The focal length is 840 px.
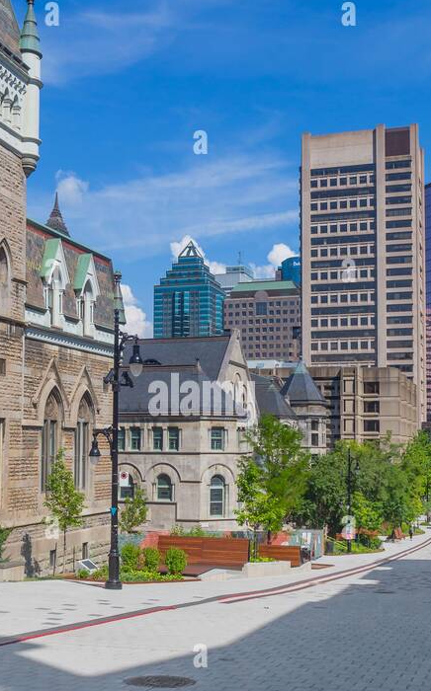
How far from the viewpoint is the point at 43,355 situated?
37.2m

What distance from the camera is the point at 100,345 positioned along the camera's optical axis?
1665 inches

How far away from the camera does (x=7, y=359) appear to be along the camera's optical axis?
1335 inches

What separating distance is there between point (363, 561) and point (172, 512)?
45.9 feet

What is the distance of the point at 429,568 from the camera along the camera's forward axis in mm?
38476

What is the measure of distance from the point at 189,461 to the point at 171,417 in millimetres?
3056

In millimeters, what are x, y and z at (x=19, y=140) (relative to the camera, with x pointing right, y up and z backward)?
(-8203, 8445, -36216)

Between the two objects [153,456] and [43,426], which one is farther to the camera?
[153,456]

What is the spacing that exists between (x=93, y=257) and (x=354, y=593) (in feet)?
79.1

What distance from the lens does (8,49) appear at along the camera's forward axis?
36144 mm

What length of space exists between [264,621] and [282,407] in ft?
168

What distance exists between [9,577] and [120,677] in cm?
1504

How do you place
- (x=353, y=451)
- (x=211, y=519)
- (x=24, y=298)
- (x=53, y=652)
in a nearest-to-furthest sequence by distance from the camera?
(x=53, y=652), (x=24, y=298), (x=211, y=519), (x=353, y=451)

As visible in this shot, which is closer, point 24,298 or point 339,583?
point 339,583

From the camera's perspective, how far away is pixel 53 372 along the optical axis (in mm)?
37852

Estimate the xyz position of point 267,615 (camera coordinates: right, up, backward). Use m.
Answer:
(1.26, -6.53, -19.72)

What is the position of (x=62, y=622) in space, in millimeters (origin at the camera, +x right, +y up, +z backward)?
(-3216, -5824, -17074)

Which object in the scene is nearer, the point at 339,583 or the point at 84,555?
the point at 339,583

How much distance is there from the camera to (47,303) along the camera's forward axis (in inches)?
1505

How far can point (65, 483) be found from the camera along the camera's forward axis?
35259mm

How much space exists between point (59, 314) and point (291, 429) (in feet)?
41.7

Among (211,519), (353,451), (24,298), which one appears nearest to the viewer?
(24,298)

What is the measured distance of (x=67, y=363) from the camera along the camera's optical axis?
39162 mm
